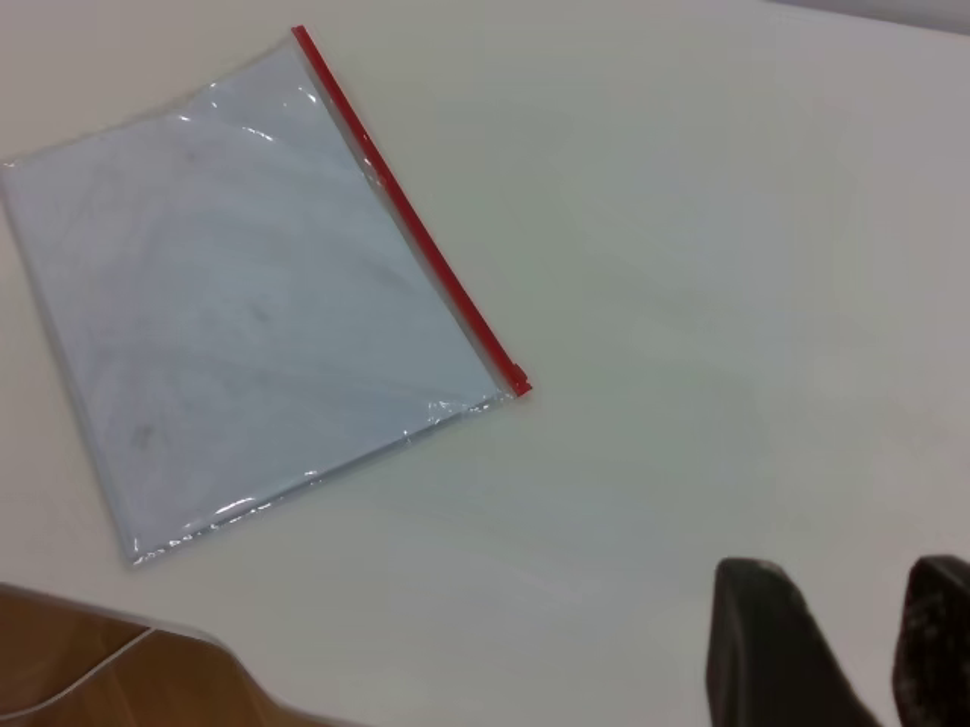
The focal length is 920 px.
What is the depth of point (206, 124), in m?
0.63
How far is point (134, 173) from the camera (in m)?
0.61
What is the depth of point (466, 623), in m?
0.47
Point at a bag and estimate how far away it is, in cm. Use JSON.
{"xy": [243, 303], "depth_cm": 56.1}
